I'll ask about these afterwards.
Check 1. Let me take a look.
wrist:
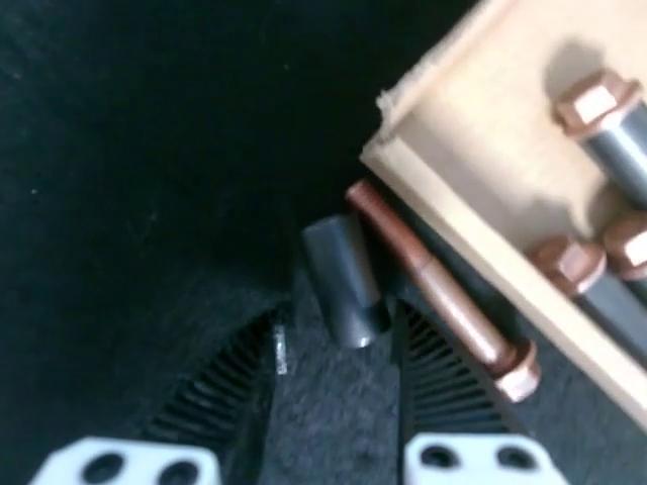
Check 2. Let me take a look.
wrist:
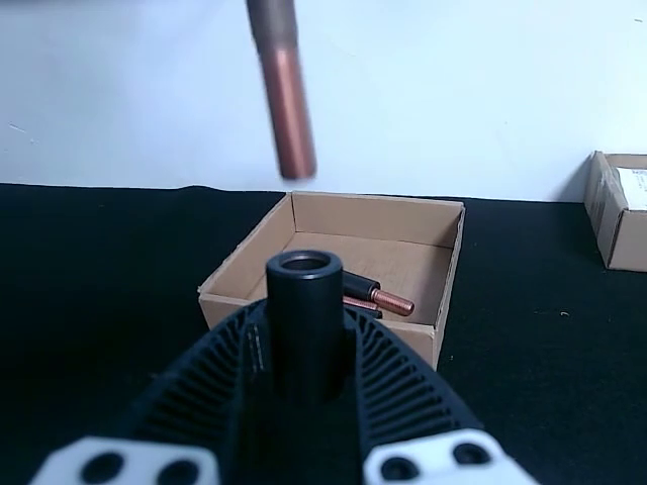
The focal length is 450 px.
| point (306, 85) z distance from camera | 43.8 cm |
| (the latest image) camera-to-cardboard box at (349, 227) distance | 40.7 cm |
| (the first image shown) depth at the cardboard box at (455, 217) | 10.5 cm |
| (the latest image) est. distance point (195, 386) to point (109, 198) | 50.9 cm |
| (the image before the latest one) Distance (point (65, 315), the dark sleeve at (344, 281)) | 8.4 cm |
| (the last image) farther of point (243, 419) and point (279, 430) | point (279, 430) |
